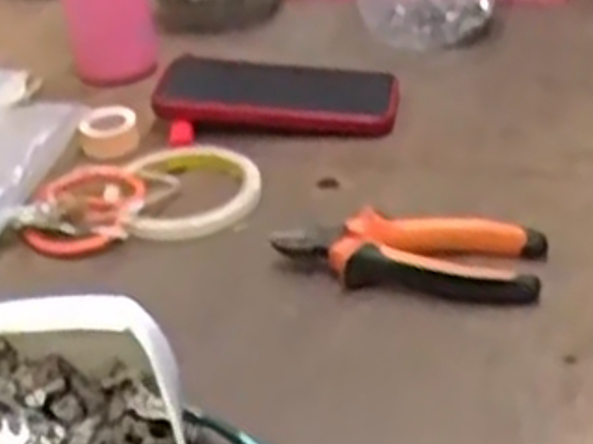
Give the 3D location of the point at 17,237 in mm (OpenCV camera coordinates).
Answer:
(-167, 9, 757)

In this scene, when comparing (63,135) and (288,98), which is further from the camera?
(288,98)

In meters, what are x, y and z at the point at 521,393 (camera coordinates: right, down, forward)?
(0.111, 0.084, 0.603)

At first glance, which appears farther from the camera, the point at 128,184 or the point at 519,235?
the point at 128,184

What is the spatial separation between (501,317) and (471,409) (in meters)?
0.067

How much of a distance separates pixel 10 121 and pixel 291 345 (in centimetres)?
27.6

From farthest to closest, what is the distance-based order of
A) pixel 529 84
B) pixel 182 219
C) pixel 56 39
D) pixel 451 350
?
pixel 56 39 → pixel 529 84 → pixel 182 219 → pixel 451 350

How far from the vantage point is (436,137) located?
2.691ft

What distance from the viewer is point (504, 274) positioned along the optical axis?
0.668m

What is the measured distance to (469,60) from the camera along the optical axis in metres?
0.929

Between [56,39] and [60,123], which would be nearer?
[60,123]

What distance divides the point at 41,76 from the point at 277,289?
1.186 feet

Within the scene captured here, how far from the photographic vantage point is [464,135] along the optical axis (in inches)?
32.51

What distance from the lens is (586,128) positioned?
2.668 feet

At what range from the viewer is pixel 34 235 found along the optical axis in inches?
29.74

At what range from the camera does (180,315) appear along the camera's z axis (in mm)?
689

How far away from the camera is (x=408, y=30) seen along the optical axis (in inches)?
37.71

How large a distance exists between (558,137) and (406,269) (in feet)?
0.633

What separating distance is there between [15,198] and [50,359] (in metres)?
0.203

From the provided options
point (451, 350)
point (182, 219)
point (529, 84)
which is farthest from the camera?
point (529, 84)

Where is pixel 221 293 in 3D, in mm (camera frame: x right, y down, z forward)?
(-42, 40, 704)

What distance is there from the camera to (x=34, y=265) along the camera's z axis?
2.472 ft

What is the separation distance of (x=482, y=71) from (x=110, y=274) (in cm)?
33.3
